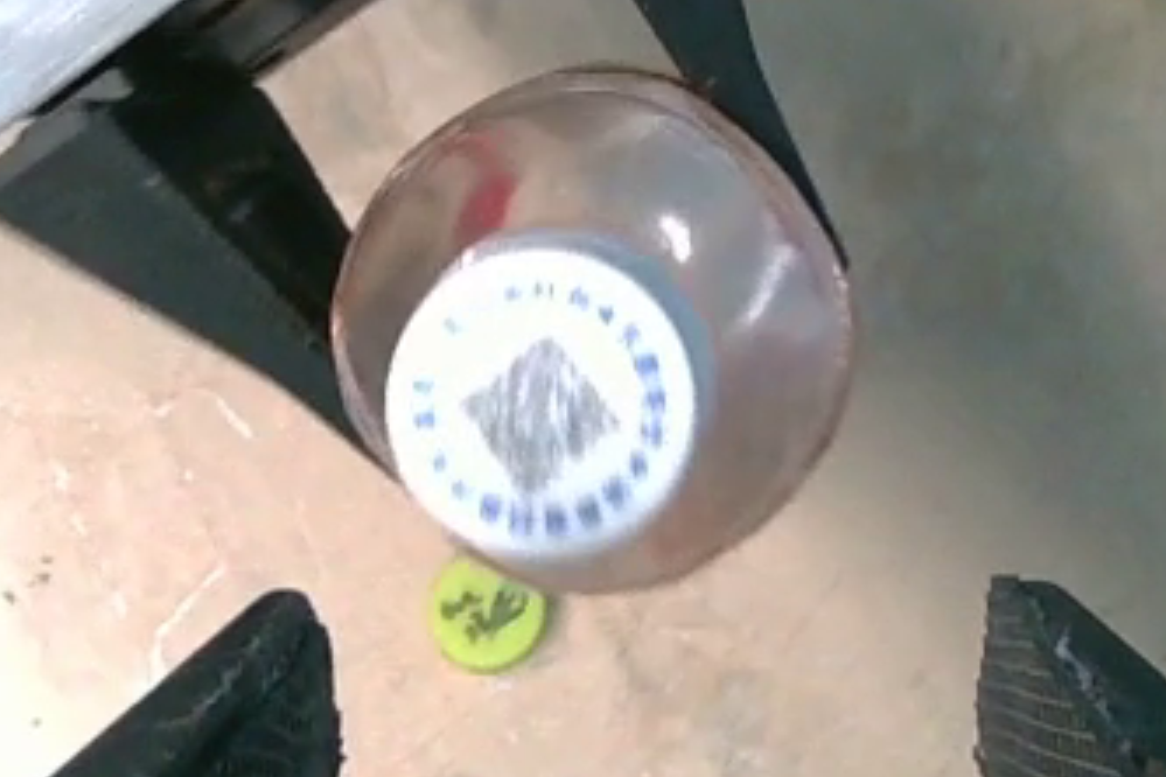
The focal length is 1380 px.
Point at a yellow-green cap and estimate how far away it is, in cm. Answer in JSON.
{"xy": [488, 614], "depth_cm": 34.0}
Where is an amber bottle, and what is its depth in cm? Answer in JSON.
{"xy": [761, 299], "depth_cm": 16.0}
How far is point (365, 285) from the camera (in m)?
0.170
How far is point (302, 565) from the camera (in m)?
0.349
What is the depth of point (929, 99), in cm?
41.1
